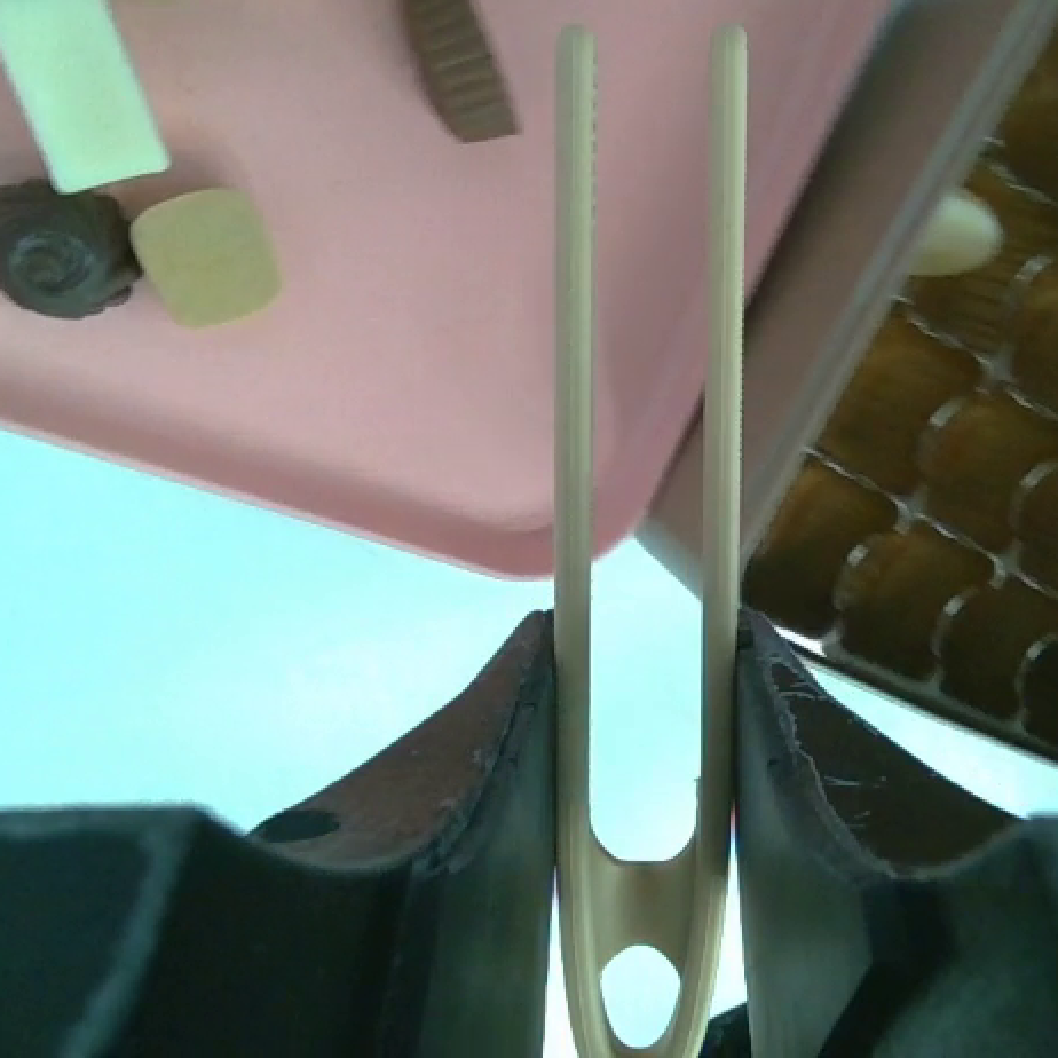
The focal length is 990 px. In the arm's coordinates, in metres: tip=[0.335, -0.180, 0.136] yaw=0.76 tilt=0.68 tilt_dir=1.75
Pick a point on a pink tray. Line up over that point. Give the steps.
Pink tray: pixel (351, 411)
Going straight down, the gripper lands at: (460, 441)
Error right in the picture: about -0.026 m
Error up in the picture: about 0.011 m
Picture right, in the arm's axes = (cos(yaw), sin(yaw)) = (cos(0.76), sin(0.76)) = (0.725, 0.689)
Picture up, in the arm's axes = (-sin(yaw), cos(yaw)) = (-0.689, 0.725)
Move = error right * picture right + error up * picture up = -0.026 * (0.725, 0.689) + 0.011 * (-0.689, 0.725) = (-0.026, -0.010) m
New position = tip + move = (0.335, -0.180) + (-0.026, -0.010) = (0.309, -0.190) m
Distance to move = sqrt((-0.026)^2 + (-0.010)^2) = 0.028 m
Lined up already (within 0.02 m)? 0.028 >= 0.02, so no
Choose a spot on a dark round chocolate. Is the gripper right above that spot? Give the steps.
Dark round chocolate: pixel (56, 250)
Going straight down, the gripper lands at: (460, 441)
Error right in the picture: about -0.081 m
Error up in the picture: about 0.052 m
Picture right, in the arm's axes = (cos(yaw), sin(yaw)) = (cos(0.76), sin(0.76)) = (0.725, 0.689)
Picture up, in the arm's axes = (-sin(yaw), cos(yaw)) = (-0.689, 0.725)
Move = error right * picture right + error up * picture up = -0.081 * (0.725, 0.689) + 0.052 * (-0.689, 0.725) = (-0.095, -0.018) m
New position = tip + move = (0.335, -0.180) + (-0.095, -0.018) = (0.240, -0.198) m
Distance to move = sqrt((-0.095)^2 + (-0.018)^2) = 0.097 m
Lined up (within 0.02 m)? 0.097 >= 0.02, so no
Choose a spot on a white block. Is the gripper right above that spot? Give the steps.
White block: pixel (49, 17)
Going straight down, the gripper lands at: (460, 441)
Error right in the picture: about -0.075 m
Error up in the picture: about 0.094 m
Picture right, in the arm's axes = (cos(yaw), sin(yaw)) = (cos(0.76), sin(0.76)) = (0.725, 0.689)
Picture up, in the arm's axes = (-sin(yaw), cos(yaw)) = (-0.689, 0.725)
Move = error right * picture right + error up * picture up = -0.075 * (0.725, 0.689) + 0.094 * (-0.689, 0.725) = (-0.119, 0.016) m
New position = tip + move = (0.335, -0.180) + (-0.119, 0.016) = (0.216, -0.164) m
Distance to move = sqrt((-0.119)^2 + 0.016^2) = 0.120 m
Lined up (within 0.02 m)? 0.120 >= 0.02, so no
